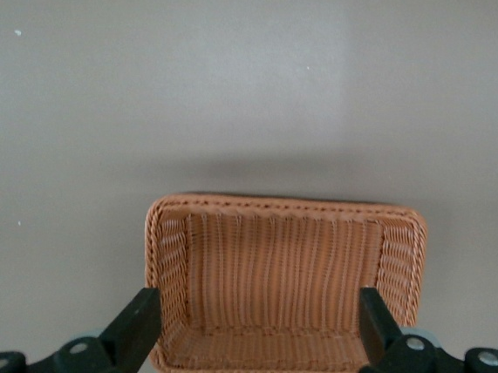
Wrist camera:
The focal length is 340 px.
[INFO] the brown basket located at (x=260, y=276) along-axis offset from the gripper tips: 30.1 cm.
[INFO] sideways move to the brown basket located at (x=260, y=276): Left by 2.0 cm.
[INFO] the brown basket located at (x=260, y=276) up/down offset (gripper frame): Down by 11.8 cm.
